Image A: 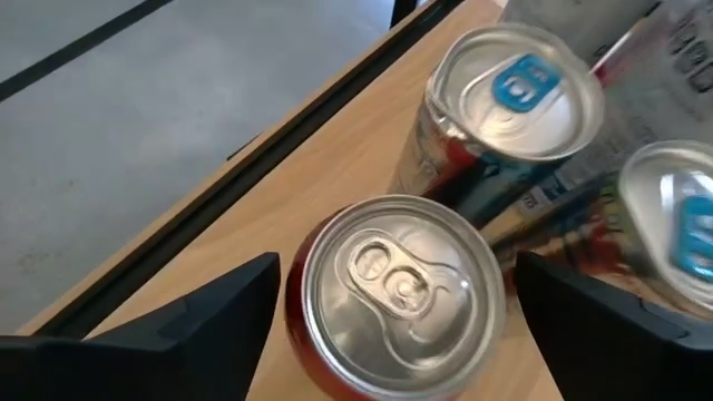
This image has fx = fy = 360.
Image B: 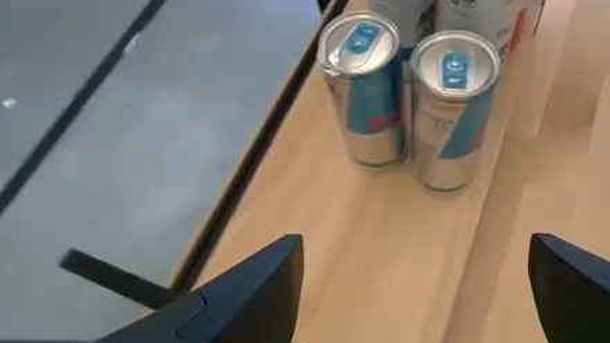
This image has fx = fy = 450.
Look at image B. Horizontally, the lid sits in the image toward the right.
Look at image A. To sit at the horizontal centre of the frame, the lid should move left.
